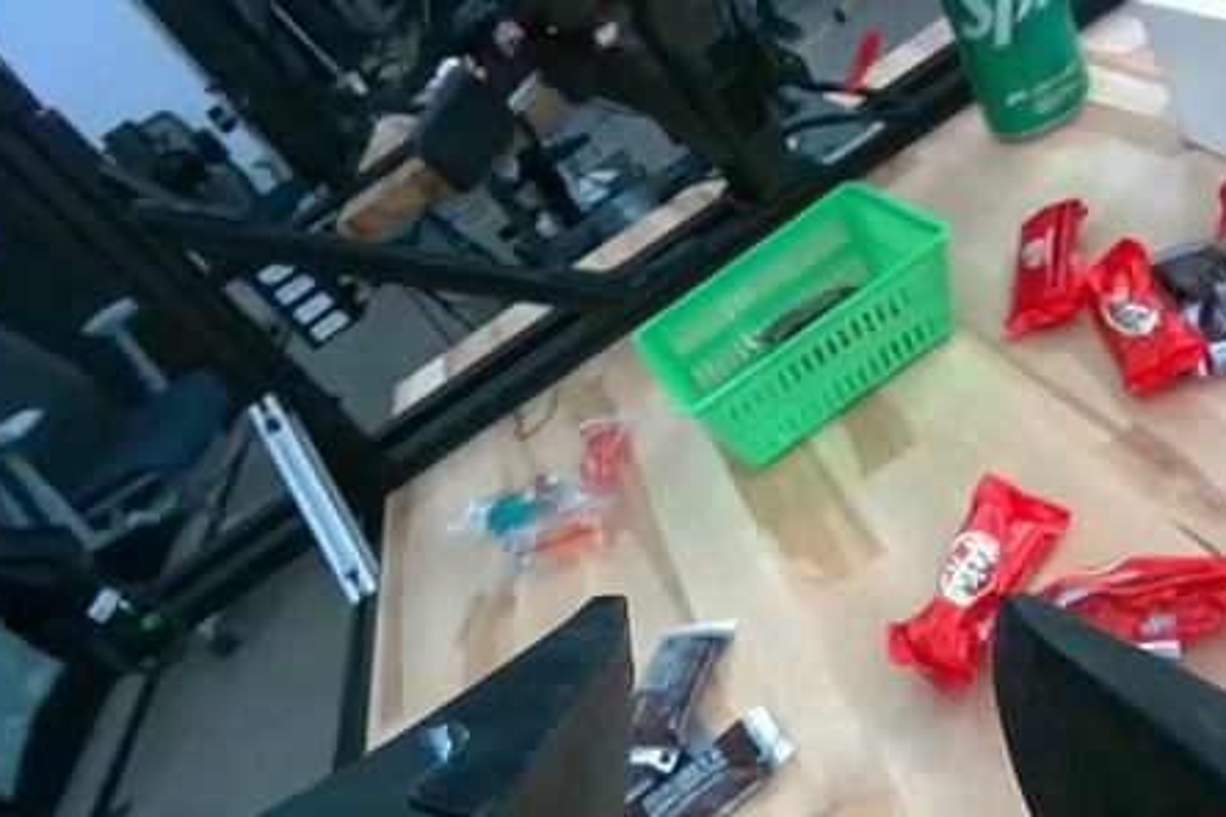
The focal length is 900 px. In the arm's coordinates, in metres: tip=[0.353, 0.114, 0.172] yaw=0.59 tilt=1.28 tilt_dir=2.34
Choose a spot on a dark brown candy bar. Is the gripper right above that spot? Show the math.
Dark brown candy bar: pixel (686, 804)
Going straight down, the gripper lands: below the picture
Error right in the picture ≈ -0.133 m
Error up in the picture ≈ 0.101 m
Picture right, in the arm's axes = (cos(yaw), sin(yaw)) = (cos(0.59), sin(0.59)) = (0.831, 0.556)
Picture up, in the arm's axes = (-sin(yaw), cos(yaw)) = (-0.556, 0.831)
Move = error right × picture right + error up × picture up = -0.133 × (0.831, 0.556) + 0.101 × (-0.556, 0.831) = (-0.167, 0.010) m
New position = tip + move = (0.353, 0.114) + (-0.167, 0.010) = (0.186, 0.124) m
Length of the move = √((-0.167)² + 0.010²) = 0.167 m
Lined up (within 0.02 m)? 0.167 ≥ 0.02, so no
